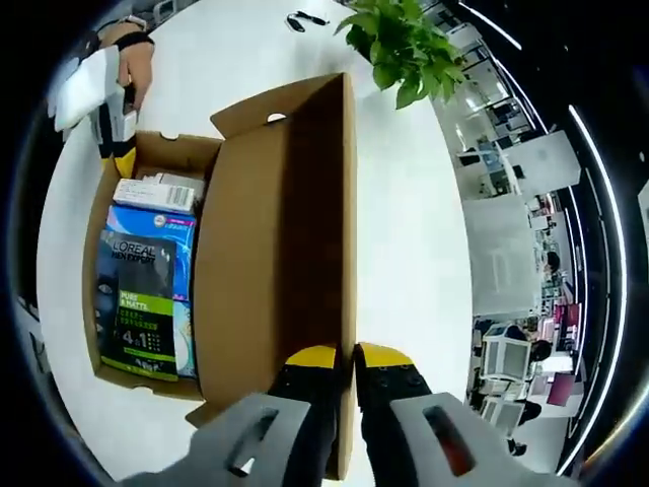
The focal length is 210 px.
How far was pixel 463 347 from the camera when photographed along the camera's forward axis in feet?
1.944

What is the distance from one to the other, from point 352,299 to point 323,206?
8.5 centimetres

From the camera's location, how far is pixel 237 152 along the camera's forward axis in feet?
0.636

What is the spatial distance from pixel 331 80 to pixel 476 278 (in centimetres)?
84.5

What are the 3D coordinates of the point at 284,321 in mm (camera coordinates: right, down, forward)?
(-41, 57, 152)

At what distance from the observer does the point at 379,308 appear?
1.324ft

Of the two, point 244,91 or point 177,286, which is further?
point 244,91

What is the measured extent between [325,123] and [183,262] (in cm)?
21.1

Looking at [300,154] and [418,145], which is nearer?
[300,154]

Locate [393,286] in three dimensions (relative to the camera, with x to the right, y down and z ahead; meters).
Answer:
(0.116, 0.083, 0.433)

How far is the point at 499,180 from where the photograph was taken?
2.910 m

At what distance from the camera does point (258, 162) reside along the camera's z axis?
18.6cm

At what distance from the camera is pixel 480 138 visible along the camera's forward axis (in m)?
3.570

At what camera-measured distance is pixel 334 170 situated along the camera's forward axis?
0.566ft

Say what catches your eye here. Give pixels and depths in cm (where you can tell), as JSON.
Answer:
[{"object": "shoe box", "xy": [152, 380]}, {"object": "pouch", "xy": [184, 285], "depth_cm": 18.8}, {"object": "table", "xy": [406, 234], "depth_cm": 48.1}, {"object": "plant", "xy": [400, 42]}, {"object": "small carton", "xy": [156, 194]}, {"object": "face-mask pack", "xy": [137, 304]}]

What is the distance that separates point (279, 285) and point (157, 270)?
0.496 feet

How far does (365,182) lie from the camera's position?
17.20 inches

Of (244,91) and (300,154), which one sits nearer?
(300,154)
